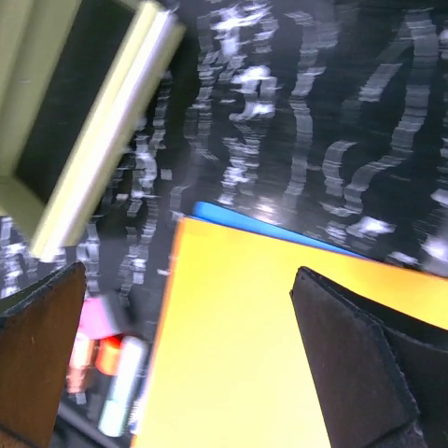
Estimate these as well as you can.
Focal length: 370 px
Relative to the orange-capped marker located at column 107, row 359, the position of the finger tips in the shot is higher.
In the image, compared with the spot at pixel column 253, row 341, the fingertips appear higher.
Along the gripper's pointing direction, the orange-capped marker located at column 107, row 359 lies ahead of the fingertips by 6.2 centimeters.
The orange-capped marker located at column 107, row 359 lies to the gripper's left.
